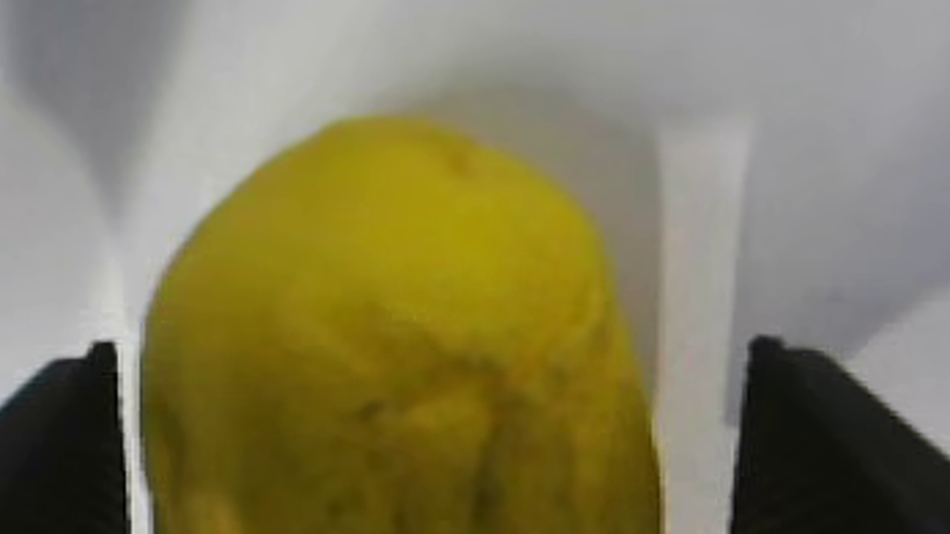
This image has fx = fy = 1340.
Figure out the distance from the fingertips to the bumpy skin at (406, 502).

The fingertips are 1.5 cm from the bumpy skin at (406, 502).

